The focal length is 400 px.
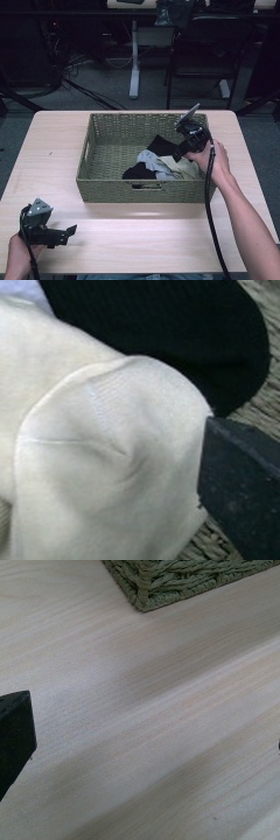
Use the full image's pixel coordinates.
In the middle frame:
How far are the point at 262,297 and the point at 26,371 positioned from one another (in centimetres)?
10.9

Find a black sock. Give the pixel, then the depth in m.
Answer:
(140, 288), 0.172 m

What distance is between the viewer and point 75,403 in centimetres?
13.4

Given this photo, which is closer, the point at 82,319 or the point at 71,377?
the point at 71,377

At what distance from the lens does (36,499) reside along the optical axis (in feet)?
0.41

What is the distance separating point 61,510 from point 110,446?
25 millimetres

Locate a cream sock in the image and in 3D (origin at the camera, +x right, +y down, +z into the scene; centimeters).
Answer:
[93,475], at (-1.5, 1.7, 12.5)

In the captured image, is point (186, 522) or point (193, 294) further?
point (193, 294)

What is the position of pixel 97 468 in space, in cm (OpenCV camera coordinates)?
(-1.4, 1.5, 12.5)

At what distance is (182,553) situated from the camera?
183 mm

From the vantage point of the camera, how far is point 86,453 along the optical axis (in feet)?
0.42

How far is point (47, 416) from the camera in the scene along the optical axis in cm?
13.7

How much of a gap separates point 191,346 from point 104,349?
0.04 metres

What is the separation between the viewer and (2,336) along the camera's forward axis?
0.13 metres

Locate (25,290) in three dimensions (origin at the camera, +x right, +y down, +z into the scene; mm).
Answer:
(-48, -54, 162)

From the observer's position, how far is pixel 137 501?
0.426 ft

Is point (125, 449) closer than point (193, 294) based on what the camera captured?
Yes

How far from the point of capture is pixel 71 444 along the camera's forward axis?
13.0cm
